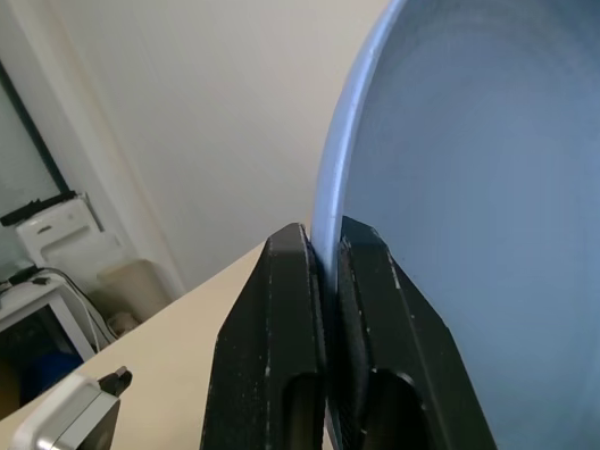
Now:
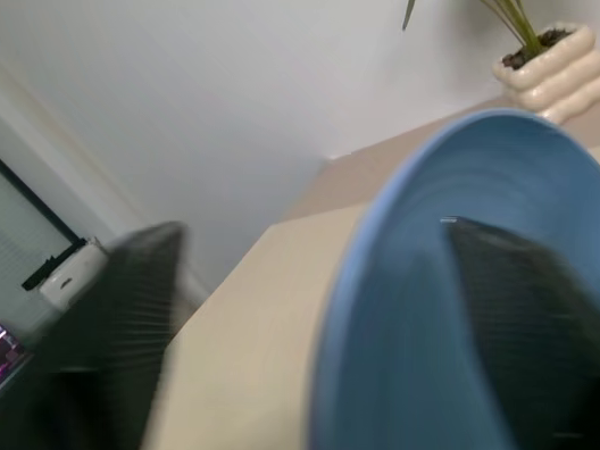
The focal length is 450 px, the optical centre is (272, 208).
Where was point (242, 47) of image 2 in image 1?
[296, 53]
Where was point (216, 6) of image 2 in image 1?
[283, 7]
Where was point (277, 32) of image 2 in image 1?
[335, 50]
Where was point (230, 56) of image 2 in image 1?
[281, 58]
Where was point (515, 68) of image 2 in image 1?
hidden
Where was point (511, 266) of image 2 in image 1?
on the gripper
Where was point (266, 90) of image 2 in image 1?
[306, 101]
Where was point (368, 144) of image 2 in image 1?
hidden
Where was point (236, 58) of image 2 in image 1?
[287, 62]
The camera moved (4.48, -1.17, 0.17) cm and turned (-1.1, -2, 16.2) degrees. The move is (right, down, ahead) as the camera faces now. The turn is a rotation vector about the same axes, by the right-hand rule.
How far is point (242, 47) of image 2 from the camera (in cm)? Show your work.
Same point in image 1: (296, 53)
Lens distortion: small
Corrected for the turn = (296, 53) rotated by (1.1, 2, -16.2) degrees = (266, 40)
Disparity in x = 266 - 242 = 24 px
Pixels from centre = 266 - 272 = -6 px
Depth = (focal length * move right - pixels from centre * move ahead) / disparity = (450 * 4.48 - (-6) * 0.17) / 24 = (2016 - (-1.02)) / 24 = 2017.02 / 24 = 84.0 cm
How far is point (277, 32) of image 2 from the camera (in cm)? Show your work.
Same point in image 1: (335, 50)
Lens distortion: small
Corrected for the turn = (335, 50) rotated by (1.1, 2, -16.2) degrees = (303, 26)
Disparity in x = 303 - 277 = 26 px
Pixels from centre = 303 - 272 = 31 px
Depth = (focal length * move right - pixels from centre * move ahead) / disparity = (450 * 4.48 - 31 * 0.17) / 26 = (2016 - 5.27) / 26 = 2010.73 / 26 = 77.3 cm
